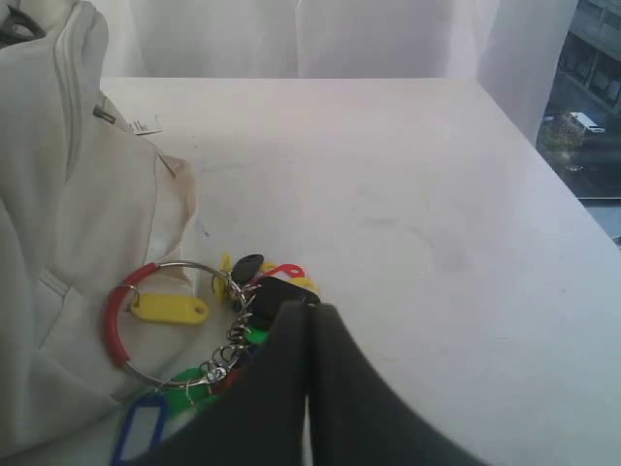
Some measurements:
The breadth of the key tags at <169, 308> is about 19 mm.
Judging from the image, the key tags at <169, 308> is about 50 mm long.
